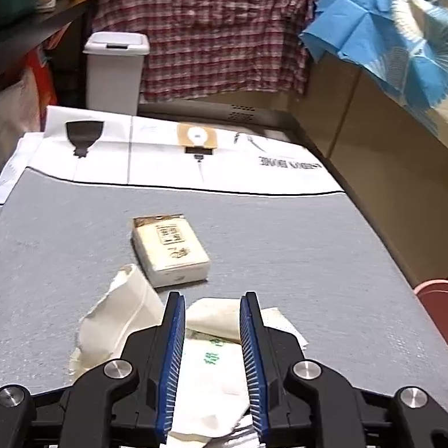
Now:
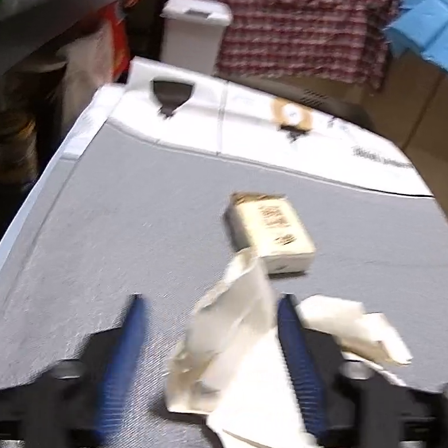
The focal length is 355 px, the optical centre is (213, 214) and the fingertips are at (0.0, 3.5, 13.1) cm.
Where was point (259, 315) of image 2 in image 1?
[148, 318]
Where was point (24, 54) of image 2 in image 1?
out of view
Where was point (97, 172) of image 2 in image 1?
[20, 214]
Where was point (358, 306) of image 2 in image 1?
[240, 302]
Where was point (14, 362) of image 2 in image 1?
out of view
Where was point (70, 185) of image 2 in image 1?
out of view
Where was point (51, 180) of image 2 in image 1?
out of view
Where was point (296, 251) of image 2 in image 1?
[190, 262]
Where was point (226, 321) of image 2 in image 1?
[114, 326]
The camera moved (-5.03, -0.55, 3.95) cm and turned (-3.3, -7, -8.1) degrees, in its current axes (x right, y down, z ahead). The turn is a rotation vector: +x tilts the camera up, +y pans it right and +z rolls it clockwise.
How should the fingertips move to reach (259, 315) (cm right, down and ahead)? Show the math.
Same point in image 1: (148, 318)
Lens distortion: too large to triangulate
Depth ≈ 20.0 cm
Right of the camera ≈ 2.7 cm
Down from the camera ≈ 5.9 cm
From the fingertips = (right, down, depth) - fingertips = (2.7, 5.9, 20.0) - (0.0, 3.5, 13.1) = (2.7, 2.4, 6.9) cm
Would the fingertips close on that exact spot? no
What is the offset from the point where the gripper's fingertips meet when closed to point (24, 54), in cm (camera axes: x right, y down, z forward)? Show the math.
Same point in image 1: out of view, so can't triangulate
Depth ≈ 22.6 cm
Right of the camera ≈ -14.7 cm
Down from the camera ≈ -12.3 cm
From the fingertips = (right, down, depth) - fingertips = (-14.7, -12.3, 22.6) - (0.0, 3.5, 13.1) = (-14.7, -15.8, 9.5) cm
Would the fingertips close on that exact spot? no
